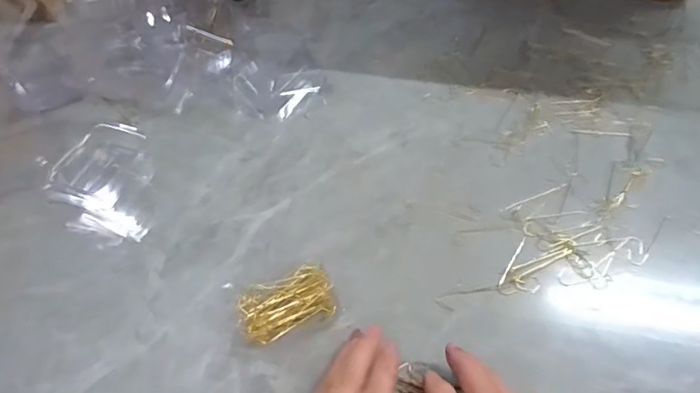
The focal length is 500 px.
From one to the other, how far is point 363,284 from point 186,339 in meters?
0.141

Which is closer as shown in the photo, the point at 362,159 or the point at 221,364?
the point at 221,364

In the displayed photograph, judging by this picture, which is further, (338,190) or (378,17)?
(378,17)

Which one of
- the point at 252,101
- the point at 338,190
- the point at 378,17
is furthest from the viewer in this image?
the point at 378,17

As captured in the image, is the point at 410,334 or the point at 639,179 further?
the point at 639,179

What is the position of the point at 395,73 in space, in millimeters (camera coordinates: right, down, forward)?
(50, -133, 540)

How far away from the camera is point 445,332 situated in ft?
1.223

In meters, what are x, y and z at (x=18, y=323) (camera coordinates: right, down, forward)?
(-0.263, 0.101, 0.395)

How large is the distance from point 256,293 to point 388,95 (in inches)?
9.91

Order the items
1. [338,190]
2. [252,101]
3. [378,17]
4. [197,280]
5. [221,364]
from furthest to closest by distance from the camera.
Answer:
[378,17] > [252,101] > [338,190] > [197,280] > [221,364]

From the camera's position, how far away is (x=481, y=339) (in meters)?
0.368

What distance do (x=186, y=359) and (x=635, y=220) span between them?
1.246 ft

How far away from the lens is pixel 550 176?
0.449 meters

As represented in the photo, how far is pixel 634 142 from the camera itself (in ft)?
1.531

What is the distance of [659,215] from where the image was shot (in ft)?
1.386

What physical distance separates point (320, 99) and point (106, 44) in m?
0.246

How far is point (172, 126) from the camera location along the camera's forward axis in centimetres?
50.1

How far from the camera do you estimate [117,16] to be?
53.0 centimetres

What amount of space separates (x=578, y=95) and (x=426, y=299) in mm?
277

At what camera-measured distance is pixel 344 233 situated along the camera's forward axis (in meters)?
0.422

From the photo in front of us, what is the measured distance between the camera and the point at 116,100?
1.716ft

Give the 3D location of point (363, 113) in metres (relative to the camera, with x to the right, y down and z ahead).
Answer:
(0.014, -0.083, 0.502)

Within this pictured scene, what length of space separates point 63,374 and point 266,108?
0.285m
